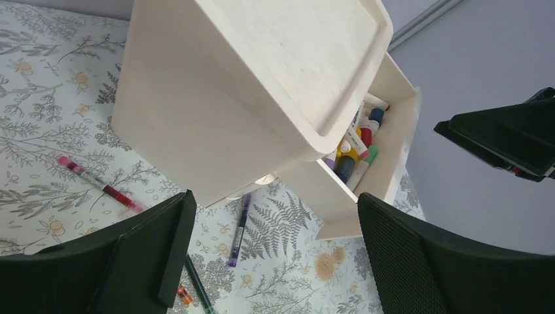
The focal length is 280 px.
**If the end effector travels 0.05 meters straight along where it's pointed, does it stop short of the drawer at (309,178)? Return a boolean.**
True

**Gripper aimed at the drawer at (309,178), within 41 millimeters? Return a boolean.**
False

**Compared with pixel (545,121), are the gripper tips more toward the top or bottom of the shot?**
The gripper tips are closer to the bottom edge than pixel (545,121).

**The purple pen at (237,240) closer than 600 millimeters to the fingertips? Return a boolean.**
True

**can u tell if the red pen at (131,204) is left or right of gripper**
Left for the red pen at (131,204).

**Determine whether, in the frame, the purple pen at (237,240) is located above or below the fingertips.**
The purple pen at (237,240) appears below the fingertips in the frame.

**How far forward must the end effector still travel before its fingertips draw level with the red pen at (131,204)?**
10.4 centimeters or so.

